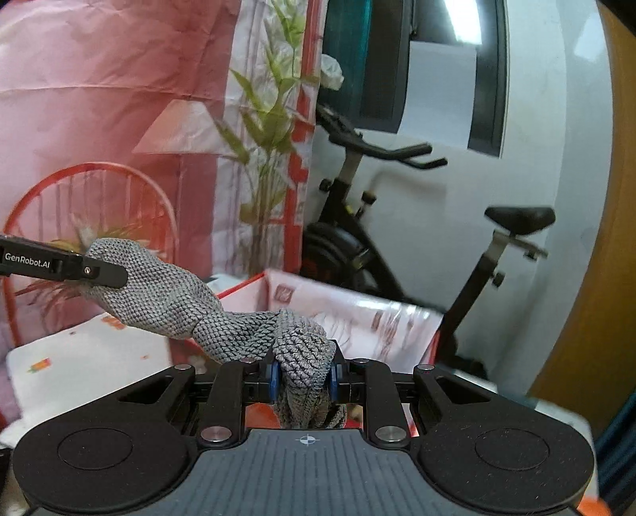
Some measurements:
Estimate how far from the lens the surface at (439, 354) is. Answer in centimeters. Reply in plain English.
The camera is 101.8 cm from the surface at (439, 354).
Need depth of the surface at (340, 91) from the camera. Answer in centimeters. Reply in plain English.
The depth is 136.5 cm.
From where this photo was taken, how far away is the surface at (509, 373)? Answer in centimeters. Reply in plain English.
86.7 cm, roughly.
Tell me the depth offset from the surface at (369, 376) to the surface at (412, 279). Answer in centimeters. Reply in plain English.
It's 117.5 cm farther away.
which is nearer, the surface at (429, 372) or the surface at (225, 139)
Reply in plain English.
The closer one is the surface at (429, 372).
